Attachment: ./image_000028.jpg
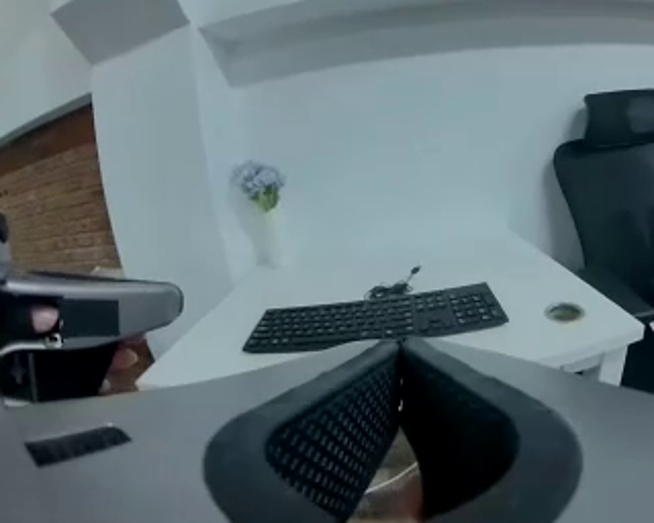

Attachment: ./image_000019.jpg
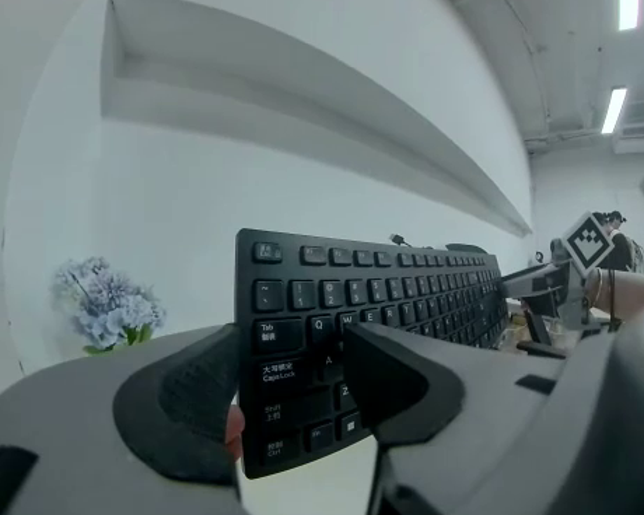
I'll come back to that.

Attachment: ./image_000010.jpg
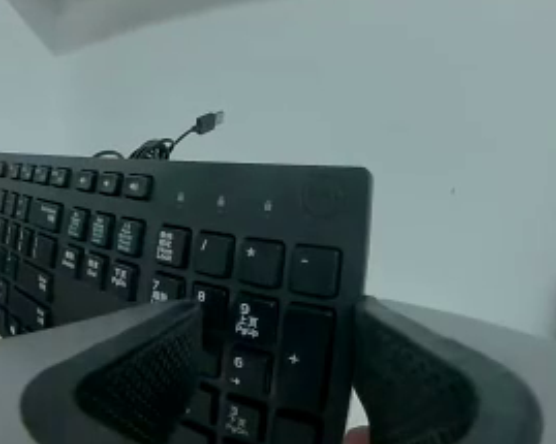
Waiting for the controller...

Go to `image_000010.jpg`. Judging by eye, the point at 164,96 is 0.478 m from the camera.
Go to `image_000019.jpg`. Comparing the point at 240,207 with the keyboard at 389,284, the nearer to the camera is the keyboard at 389,284.
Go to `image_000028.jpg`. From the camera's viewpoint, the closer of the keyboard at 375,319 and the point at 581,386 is the point at 581,386.
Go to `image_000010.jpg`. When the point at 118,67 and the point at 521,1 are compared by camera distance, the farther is the point at 118,67.
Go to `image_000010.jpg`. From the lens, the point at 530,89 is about 0.307 m away.
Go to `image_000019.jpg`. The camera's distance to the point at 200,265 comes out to 0.362 m.
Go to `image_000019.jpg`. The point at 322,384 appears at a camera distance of 0.104 m.
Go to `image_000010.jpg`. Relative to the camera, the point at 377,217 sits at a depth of 0.435 m.
